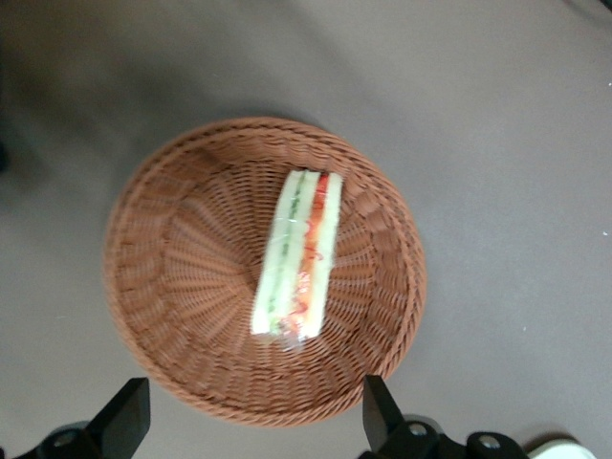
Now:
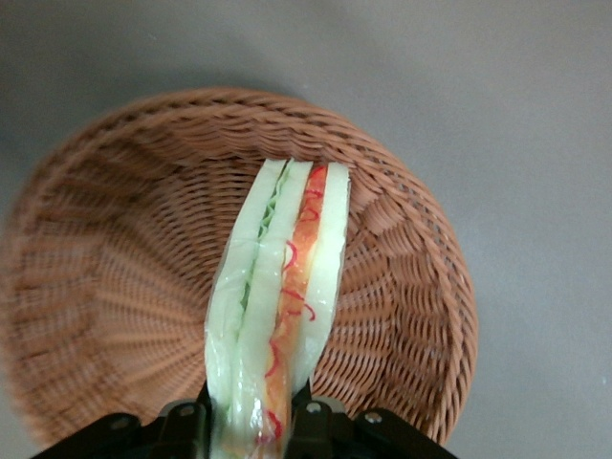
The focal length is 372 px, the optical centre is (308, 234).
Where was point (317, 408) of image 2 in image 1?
on the gripper
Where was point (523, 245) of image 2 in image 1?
[467, 228]
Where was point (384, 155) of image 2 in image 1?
[368, 164]
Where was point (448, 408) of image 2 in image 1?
[405, 333]
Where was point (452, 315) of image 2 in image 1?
[409, 269]
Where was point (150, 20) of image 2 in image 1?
[214, 63]
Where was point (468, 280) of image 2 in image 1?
[420, 247]
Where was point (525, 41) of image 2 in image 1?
[470, 87]
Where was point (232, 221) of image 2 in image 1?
[266, 204]
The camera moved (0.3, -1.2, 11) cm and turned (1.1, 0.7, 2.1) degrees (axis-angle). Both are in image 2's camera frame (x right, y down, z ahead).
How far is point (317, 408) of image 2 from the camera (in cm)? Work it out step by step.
Match in image 1: it moves with the camera, so can't triangulate
Estimated depth ≈ 11.5 cm
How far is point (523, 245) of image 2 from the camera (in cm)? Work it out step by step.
Match in image 1: (467, 228)
Lens distortion: small
Corrected for the turn = (467, 228) rotated by (-1.1, -0.7, -2.1) degrees = (461, 229)
Shift in x = 461 - 523 = -62 px
Pixels from centre = 461 - 308 = 153 px
Depth = (focal length * move right - pixels from centre * move ahead) / shift = (372 * 0.3 - 153 * 11) / (-62) = (111.6 - 1683) / (-62) = -1571.4 / (-62) = 25.3 cm
